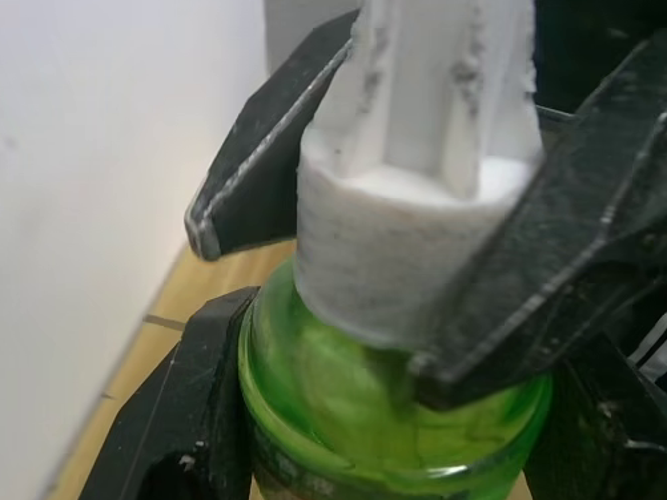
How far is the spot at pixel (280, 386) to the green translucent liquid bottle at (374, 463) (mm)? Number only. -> 14
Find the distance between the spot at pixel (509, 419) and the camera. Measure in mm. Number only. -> 62
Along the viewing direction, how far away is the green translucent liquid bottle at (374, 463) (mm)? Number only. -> 58
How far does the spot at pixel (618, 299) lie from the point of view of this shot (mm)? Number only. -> 63
